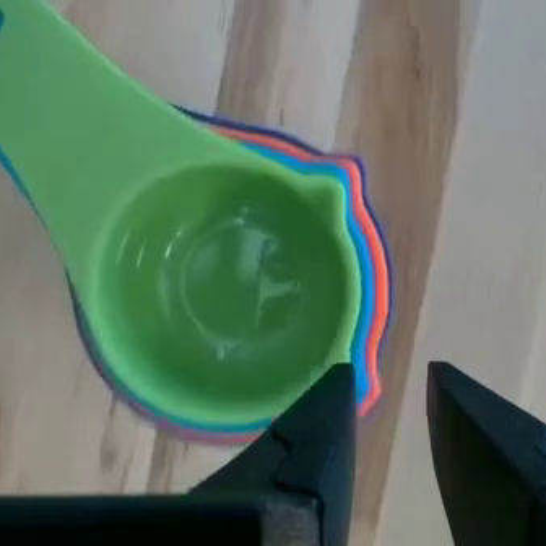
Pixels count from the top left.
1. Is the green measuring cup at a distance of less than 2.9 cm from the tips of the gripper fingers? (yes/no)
no
